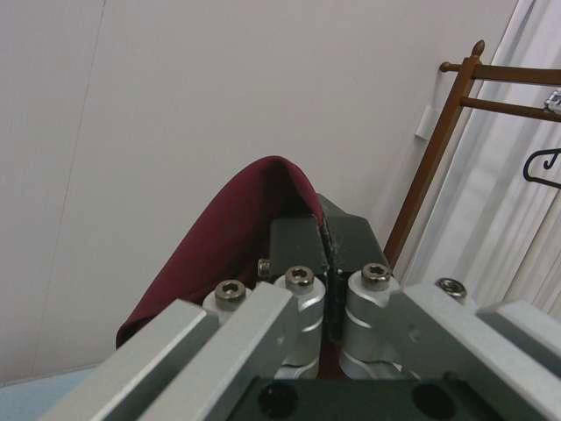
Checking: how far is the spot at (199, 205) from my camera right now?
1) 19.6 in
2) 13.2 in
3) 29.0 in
3) 29.0 in

